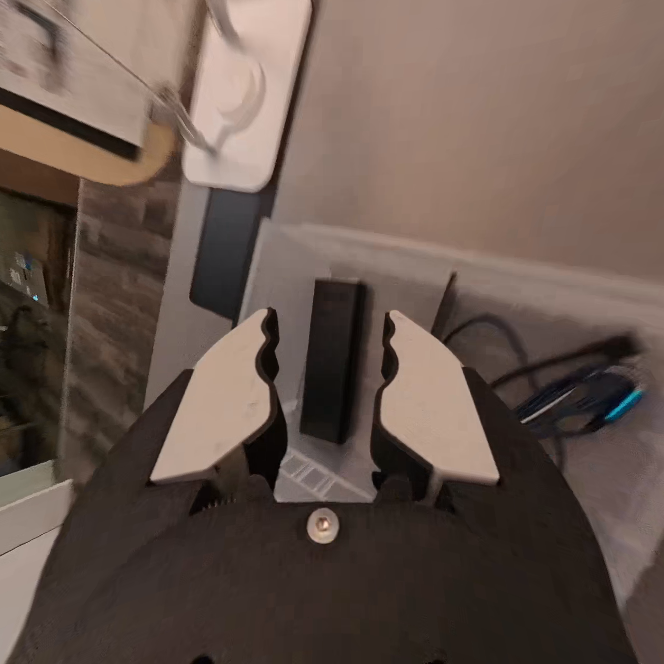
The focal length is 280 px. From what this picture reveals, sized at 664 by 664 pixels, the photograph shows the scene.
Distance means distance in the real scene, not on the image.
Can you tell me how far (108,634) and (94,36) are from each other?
0.309 metres

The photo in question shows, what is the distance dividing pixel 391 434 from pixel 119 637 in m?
0.057

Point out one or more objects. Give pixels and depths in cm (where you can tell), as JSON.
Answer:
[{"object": "clear plastic bin", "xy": [359, 240]}, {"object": "black USB hub", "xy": [330, 359], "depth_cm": 27.5}, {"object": "blue-tipped plug", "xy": [582, 398], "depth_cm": 19.6}, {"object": "dark divider", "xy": [443, 305], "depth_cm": 25.2}]

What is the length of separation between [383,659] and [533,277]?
0.257 m

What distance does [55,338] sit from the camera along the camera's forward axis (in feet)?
7.516

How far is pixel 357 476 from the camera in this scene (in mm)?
298

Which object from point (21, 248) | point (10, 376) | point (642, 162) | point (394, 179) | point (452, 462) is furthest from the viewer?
point (10, 376)

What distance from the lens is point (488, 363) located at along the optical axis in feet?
0.780

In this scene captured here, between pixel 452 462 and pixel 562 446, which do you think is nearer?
pixel 452 462

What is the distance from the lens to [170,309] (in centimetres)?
43.2

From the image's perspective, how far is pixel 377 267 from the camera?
280mm

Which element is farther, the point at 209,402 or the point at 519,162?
the point at 519,162

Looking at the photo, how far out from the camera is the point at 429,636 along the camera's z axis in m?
0.039

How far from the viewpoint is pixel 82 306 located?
205.6 cm

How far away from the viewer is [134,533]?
0.172ft

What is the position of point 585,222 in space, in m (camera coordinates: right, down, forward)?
(0.189, -0.082, 0.208)

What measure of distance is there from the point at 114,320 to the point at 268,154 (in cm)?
205.6

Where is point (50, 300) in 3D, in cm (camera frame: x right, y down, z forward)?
(-211.7, -23.5, 209.4)
